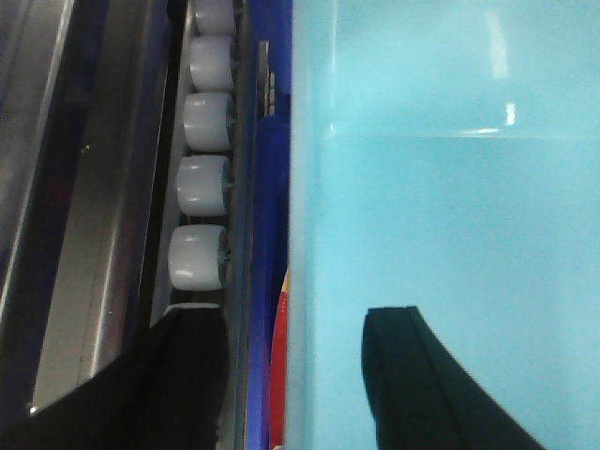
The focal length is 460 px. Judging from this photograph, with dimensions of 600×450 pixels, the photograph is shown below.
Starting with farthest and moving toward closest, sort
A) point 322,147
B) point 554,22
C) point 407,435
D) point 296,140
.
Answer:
1. point 322,147
2. point 554,22
3. point 296,140
4. point 407,435

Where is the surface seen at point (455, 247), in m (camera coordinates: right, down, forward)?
(0.078, 0.020, 0.212)

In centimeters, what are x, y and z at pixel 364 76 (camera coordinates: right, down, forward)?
(3.9, -6.3, 22.9)

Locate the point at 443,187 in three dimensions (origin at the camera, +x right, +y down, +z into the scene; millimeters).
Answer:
(75, -7, 220)

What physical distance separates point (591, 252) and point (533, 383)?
2.44 inches

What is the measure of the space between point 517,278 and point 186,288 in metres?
0.162

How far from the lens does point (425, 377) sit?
0.263ft

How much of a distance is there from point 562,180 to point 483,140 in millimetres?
40

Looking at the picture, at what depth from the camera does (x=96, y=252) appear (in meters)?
0.239

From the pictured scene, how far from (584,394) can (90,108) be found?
0.287 meters

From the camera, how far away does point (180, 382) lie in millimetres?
83

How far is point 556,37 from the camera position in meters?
0.204

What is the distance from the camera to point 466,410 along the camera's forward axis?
0.237 ft

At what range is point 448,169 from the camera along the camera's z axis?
0.223 metres

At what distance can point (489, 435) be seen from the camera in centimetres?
6.6

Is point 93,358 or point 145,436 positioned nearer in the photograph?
point 145,436

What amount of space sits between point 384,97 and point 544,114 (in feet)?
0.249

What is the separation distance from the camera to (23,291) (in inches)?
8.34

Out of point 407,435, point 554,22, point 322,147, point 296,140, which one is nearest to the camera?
point 407,435

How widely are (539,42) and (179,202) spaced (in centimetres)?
19.5

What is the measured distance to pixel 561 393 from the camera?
201 millimetres

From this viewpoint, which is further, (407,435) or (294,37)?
(294,37)

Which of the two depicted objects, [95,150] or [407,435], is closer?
[407,435]
